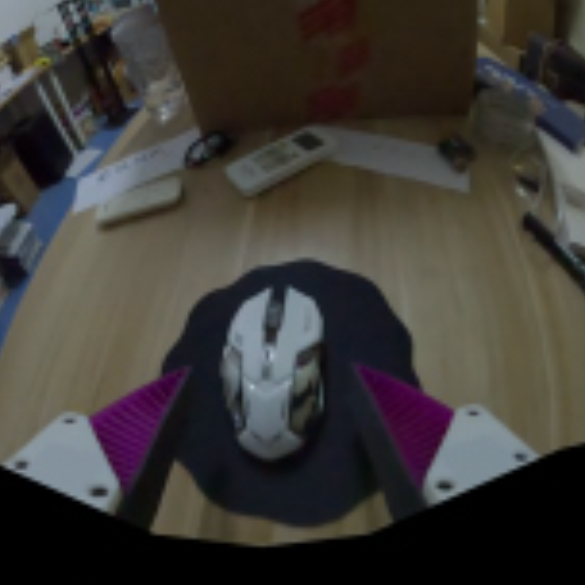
Question: Determine the additional camera distance of the spot at [90, 267] over the spot at [371, 379].
Options: 114 millimetres | 191 millimetres
Answer: 191 millimetres

Question: Depth reading at the spot at [317, 325]?
Options: 234 millimetres | 111 millimetres
Answer: 234 millimetres

Question: Any idea how far the spot at [440, 332] is from the spot at [371, 379]?
Options: 94 millimetres | 138 millimetres | 65 millimetres
Answer: 138 millimetres

